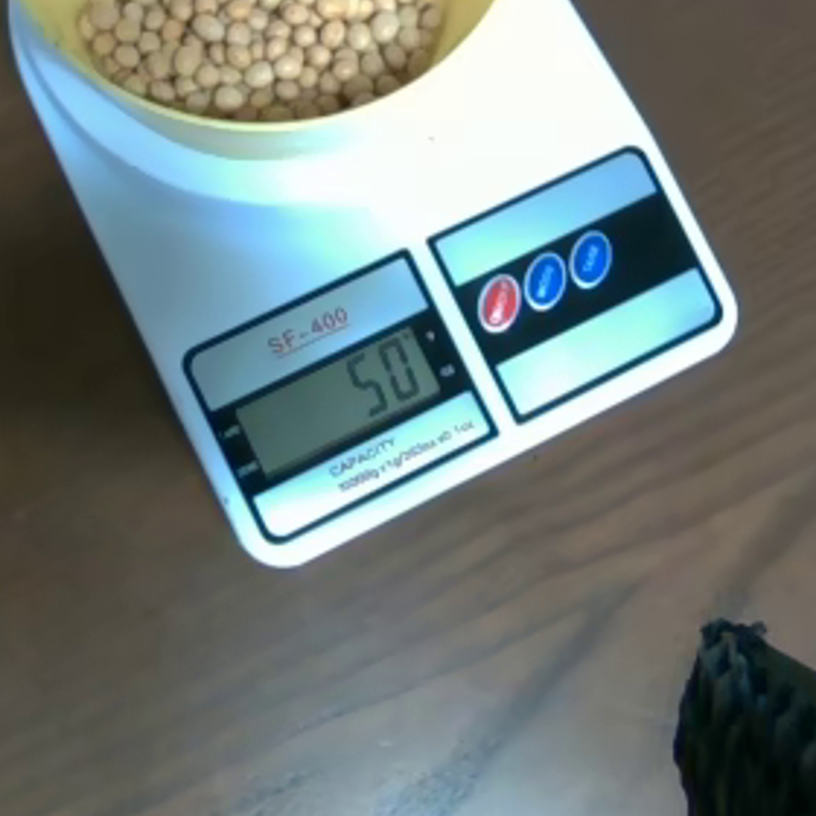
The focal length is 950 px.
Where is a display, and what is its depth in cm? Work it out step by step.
Location: (371, 383)
Endpoints: (250, 445), (422, 358)
Apparent span = √((422 - 250)² + (445 - 358)²) = 193 px
Actual span ≈ 5.1 cm
Distance = focal length · actual span / apparent span = 950 · 5.1 / 193 = 25.1 cm
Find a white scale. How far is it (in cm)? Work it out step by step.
Location: (403, 319)
Endpoints: (125, 299), (606, 68)
Apparent span = √((606 - 125)² + (299 - 68)²) = 534 px
Actual span ≈ 15.0 cm
Distance = focal length · actual span / apparent span = 950 · 15.0 / 534 = 26.7 cm
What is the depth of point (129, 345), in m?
0.27
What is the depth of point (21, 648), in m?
0.25
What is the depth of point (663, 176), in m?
0.27
